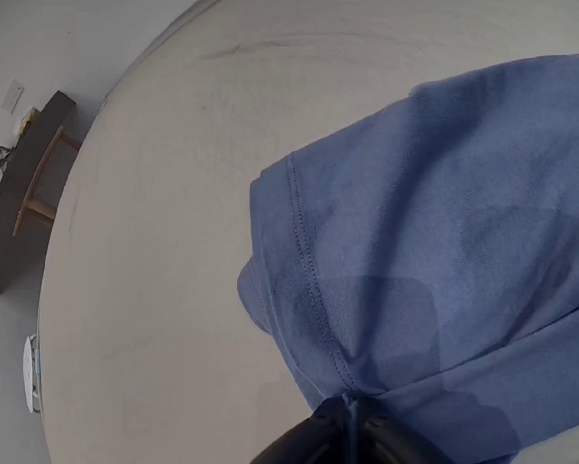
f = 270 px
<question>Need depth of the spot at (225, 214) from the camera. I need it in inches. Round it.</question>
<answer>About 6 inches.</answer>
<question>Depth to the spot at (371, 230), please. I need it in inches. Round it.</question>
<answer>About 4 inches.</answer>
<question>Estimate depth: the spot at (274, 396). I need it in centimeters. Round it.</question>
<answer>About 11 centimeters.</answer>
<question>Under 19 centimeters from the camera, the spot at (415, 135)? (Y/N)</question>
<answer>Y.</answer>
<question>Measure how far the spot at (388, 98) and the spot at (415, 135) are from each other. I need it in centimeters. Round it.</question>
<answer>About 5 centimeters.</answer>
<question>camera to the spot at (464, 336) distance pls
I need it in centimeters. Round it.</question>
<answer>About 8 centimeters.</answer>
